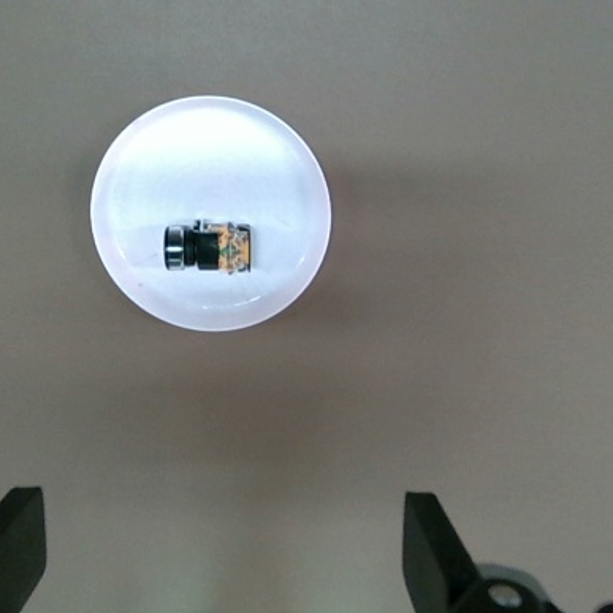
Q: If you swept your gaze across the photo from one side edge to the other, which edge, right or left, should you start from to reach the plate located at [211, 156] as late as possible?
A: right
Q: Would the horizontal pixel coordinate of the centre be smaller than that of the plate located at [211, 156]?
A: no
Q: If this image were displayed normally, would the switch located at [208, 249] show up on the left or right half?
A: left
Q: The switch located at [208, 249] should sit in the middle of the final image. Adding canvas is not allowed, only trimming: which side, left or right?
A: right
